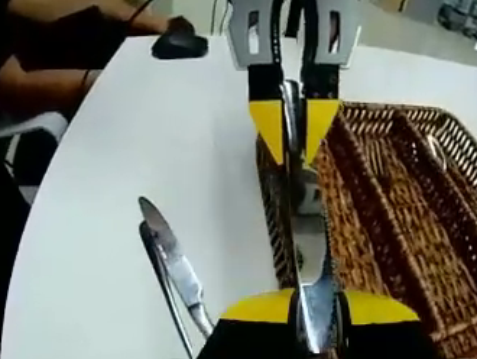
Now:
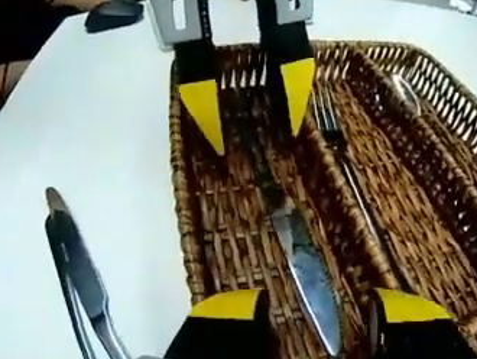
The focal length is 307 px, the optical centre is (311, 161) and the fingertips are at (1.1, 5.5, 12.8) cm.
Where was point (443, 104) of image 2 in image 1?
[463, 161]
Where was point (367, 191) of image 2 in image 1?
[404, 225]
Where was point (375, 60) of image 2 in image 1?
[413, 120]
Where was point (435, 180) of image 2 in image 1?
[454, 220]
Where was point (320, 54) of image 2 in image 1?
[371, 113]
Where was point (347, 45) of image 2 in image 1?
[393, 108]
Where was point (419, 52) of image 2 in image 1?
[448, 116]
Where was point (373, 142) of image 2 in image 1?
[408, 188]
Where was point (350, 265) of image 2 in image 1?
[391, 276]
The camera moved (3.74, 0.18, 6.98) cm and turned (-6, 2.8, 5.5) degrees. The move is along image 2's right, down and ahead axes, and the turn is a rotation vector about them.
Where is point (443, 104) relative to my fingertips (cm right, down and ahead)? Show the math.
In image 1: (463, 161)
Lens distortion: too large to triangulate
Depth ≈ 28.4 cm
Right of the camera ≈ 13.2 cm
Down from the camera ≈ -5.7 cm
From the fingertips = (right, down, depth) - fingertips = (13.2, -5.7, 28.4) - (1.1, 5.5, 12.8) = (12.1, -11.2, 15.6) cm
Between the fingers? no
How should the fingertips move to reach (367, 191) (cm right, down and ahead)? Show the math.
In image 1: (404, 225)
Lens distortion: too large to triangulate
Depth ≈ 21.3 cm
Right of the camera = (x - centre x) × depth / focal length = (367 - 311) × 21.3 / 307 = 3.9 cm
Down from the camera = (y - centre y) × depth / focal length = (191 - 161) × 21.3 / 307 = 2.1 cm
From the fingertips = (right, down, depth) - fingertips = (3.9, 2.1, 21.3) - (1.1, 5.5, 12.8) = (2.8, -3.4, 8.5) cm
Between the fingers? no
